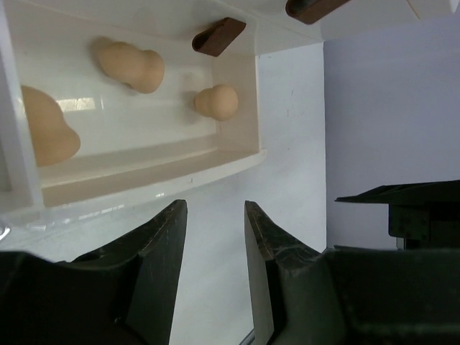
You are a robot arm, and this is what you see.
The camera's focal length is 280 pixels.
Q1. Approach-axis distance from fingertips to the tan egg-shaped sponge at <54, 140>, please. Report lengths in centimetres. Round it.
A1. 6 cm more.

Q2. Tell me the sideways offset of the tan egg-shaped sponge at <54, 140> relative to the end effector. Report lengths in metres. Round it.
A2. Looks like 0.11 m to the left.

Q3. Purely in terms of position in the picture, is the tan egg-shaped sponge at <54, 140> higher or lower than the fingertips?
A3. In the picture, the tan egg-shaped sponge at <54, 140> appears higher than the fingertips.

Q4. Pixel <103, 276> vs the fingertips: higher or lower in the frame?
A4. In the frame, pixel <103, 276> appears lower than the fingertips.

